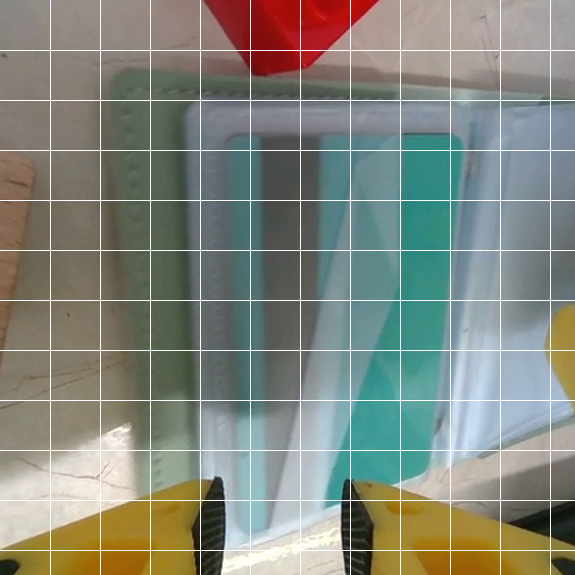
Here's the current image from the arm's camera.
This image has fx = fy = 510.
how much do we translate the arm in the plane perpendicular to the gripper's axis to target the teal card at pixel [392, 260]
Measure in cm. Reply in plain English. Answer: Move 2.4 cm to the right and 3.3 cm up to align with the teal card at pixel [392, 260].
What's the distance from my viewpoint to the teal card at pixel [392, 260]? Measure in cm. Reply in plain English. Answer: 11.4 cm or so.
